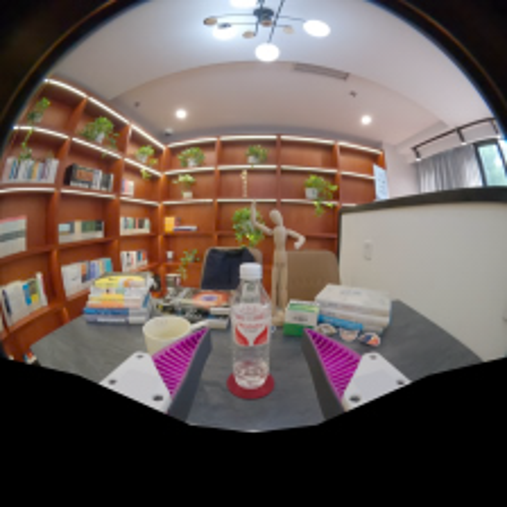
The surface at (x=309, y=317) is 5.7 cm above the work surface.
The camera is 28.5 cm above the work surface.
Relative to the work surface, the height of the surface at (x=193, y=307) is 4.1 cm.
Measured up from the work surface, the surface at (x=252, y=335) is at 12.8 cm.
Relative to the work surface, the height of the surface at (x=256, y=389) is 0.0 cm.
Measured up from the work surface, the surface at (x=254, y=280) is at 20.7 cm.
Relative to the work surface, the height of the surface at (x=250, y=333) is 13.1 cm.
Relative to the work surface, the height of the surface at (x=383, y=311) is 6.6 cm.
